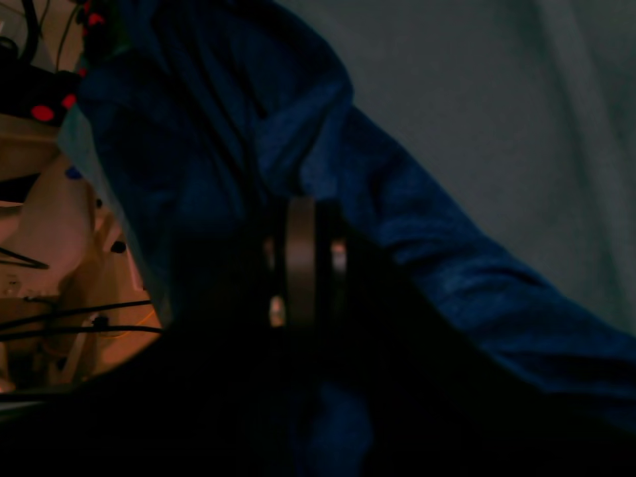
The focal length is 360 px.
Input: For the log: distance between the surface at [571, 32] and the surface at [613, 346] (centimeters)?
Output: 12.1
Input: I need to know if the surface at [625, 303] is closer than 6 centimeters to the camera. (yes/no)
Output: No
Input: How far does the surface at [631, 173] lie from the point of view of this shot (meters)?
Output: 0.128
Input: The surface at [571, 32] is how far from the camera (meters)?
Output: 0.146
